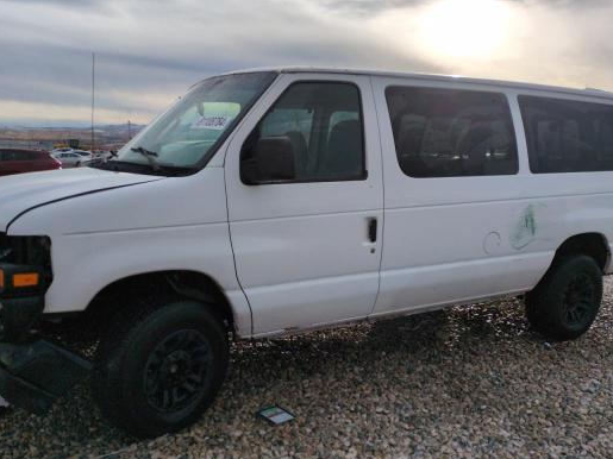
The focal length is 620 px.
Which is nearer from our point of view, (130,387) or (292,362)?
(130,387)

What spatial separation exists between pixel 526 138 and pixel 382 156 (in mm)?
1493

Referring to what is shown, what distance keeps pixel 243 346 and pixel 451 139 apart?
2.29 m

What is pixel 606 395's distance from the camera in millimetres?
4387

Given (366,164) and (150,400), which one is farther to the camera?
(366,164)

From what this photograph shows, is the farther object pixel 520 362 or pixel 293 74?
pixel 520 362

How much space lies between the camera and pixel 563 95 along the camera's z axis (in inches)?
205

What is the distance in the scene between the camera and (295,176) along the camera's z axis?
370 centimetres

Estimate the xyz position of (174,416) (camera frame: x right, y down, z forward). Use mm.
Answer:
(-755, 1071, 3513)

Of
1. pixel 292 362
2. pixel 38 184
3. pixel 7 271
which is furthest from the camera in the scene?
pixel 292 362

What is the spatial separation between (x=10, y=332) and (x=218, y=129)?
1.59 m

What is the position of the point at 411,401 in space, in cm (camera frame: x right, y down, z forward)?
(70, 116, 415)

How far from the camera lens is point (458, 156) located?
450 centimetres

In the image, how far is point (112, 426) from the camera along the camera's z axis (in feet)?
11.8

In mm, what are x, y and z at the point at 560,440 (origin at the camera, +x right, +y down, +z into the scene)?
(1522, 1268, 3710)

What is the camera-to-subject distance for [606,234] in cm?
538

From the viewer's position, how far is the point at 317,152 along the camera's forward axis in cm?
388

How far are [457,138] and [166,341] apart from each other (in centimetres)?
253

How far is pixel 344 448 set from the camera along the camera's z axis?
353cm

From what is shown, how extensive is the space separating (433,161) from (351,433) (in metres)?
1.92

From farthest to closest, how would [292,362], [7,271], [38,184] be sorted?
[292,362] → [38,184] → [7,271]

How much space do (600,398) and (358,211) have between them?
2181 mm

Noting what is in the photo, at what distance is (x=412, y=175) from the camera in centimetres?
420
